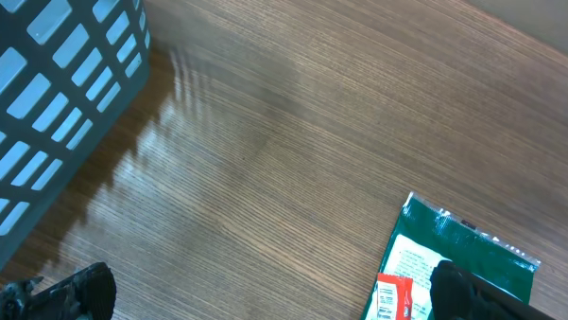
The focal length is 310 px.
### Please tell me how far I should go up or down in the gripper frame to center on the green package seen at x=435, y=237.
Down by 113 mm.

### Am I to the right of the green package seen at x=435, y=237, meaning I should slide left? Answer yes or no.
No.

